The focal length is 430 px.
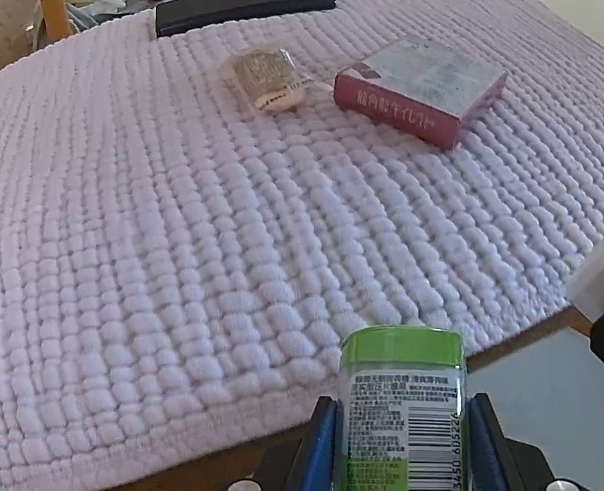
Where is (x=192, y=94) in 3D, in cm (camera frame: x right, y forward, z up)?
(-7.7, 27.5, 10.2)

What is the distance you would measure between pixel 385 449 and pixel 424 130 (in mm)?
181

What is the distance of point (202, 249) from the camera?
0.19 m

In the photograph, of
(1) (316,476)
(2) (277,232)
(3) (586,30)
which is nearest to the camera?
(1) (316,476)

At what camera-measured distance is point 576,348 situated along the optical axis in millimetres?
139

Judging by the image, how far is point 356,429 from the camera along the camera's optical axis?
0.10 m

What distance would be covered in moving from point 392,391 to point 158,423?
9.1 cm

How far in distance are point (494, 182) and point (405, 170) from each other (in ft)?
0.16

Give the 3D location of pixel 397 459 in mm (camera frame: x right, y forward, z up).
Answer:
(21, 91, -50)

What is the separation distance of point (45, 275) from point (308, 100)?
0.18 m

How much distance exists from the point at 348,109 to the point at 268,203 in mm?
88

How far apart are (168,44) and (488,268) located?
30.7 cm

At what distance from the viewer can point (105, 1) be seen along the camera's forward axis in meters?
1.61

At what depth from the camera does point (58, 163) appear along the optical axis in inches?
9.55

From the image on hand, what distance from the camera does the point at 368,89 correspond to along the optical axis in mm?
233

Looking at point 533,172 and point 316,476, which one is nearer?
point 316,476

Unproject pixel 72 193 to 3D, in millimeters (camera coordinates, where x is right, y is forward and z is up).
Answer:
(-132, 222, 33)

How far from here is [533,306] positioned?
0.17 m

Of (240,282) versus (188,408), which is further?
(240,282)

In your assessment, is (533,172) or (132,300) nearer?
(132,300)

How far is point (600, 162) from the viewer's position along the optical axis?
230 millimetres

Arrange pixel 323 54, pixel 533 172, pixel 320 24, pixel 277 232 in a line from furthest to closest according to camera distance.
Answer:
pixel 320 24
pixel 323 54
pixel 533 172
pixel 277 232

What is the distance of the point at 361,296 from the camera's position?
173 millimetres
